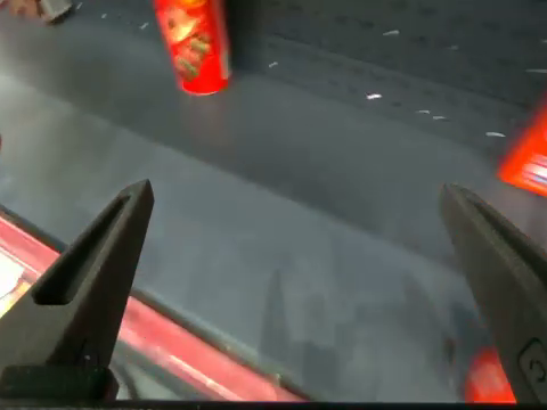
- So how far away from us is the point at 223,279 in this picture?
[a] 0.152 m [b] 0.313 m
- b
- what is distance of the point at 483,170 to the camera
[a] 0.795 m [b] 0.170 m [c] 0.368 m
- c
- If I'm looking through this camera, how far away is the point at 217,178?
[a] 0.378 m [b] 0.181 m
- a
- How far off is the point at 336,51 from the point at 135,211?
[a] 0.166 m [b] 0.357 m [c] 0.768 m
- b
- More than 0.9 m between the camera and the point at 336,51?
[a] Yes [b] No
- b
